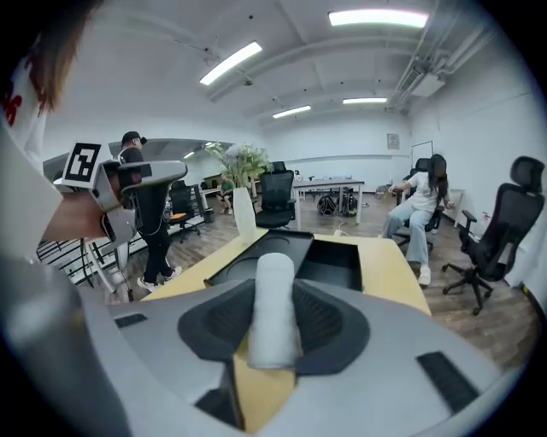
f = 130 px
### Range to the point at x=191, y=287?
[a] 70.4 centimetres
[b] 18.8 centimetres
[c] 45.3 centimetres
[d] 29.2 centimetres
[d]

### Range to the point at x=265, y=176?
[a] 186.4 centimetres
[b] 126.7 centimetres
[a]

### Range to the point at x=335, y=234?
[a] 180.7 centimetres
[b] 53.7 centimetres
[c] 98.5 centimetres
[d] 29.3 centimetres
[a]

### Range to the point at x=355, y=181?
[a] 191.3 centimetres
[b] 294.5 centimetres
[a]

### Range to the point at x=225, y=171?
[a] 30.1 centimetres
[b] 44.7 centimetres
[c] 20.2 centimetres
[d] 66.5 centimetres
[b]

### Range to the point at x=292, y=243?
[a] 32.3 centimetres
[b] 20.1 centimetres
[a]

